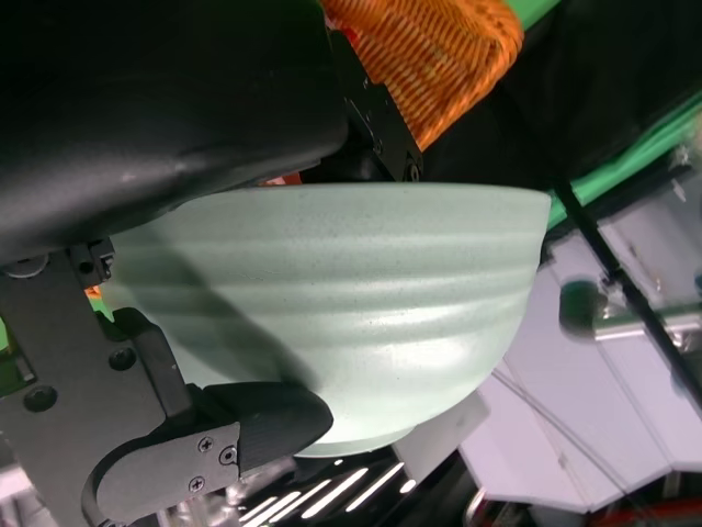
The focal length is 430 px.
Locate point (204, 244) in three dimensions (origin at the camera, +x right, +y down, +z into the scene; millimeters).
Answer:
(-31, -4, 85)

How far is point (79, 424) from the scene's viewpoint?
0.06 metres

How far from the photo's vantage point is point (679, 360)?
61.3 cm

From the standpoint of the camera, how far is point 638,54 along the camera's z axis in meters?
0.62

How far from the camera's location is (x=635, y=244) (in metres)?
1.44

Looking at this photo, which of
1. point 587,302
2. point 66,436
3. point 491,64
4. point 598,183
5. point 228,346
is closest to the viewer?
point 66,436

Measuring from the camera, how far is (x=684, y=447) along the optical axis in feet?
5.25

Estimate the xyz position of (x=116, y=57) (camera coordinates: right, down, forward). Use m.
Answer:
(-0.028, -0.024, 0.050)

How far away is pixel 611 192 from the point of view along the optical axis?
0.92 metres

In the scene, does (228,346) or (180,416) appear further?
(228,346)

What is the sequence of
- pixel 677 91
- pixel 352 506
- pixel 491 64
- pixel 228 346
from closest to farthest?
1. pixel 228 346
2. pixel 491 64
3. pixel 677 91
4. pixel 352 506

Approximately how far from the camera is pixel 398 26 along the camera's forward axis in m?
0.29

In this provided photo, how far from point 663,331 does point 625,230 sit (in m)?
0.98

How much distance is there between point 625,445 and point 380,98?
6.704 ft

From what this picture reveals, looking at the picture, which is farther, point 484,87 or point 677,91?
point 677,91

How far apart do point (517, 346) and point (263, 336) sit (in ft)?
6.38

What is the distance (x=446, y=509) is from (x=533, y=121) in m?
5.10

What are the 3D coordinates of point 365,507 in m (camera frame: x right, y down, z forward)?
(0.084, 2.919, 5.123)

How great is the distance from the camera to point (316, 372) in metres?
0.10

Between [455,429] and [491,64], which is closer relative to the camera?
[491,64]

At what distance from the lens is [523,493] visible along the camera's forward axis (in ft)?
6.72

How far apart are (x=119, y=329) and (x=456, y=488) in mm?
5432

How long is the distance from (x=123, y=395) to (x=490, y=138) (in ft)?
2.50
